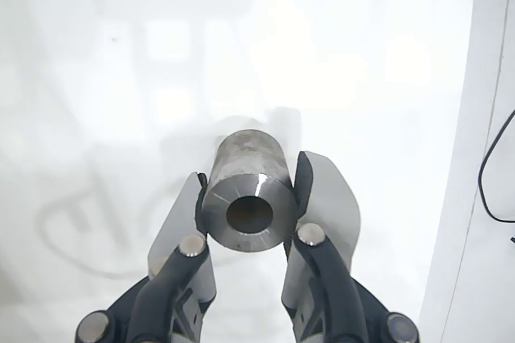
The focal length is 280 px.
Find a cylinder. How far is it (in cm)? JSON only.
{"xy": [248, 205], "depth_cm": 9.8}
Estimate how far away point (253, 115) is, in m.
0.135
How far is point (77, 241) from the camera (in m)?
0.170
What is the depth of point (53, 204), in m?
0.157
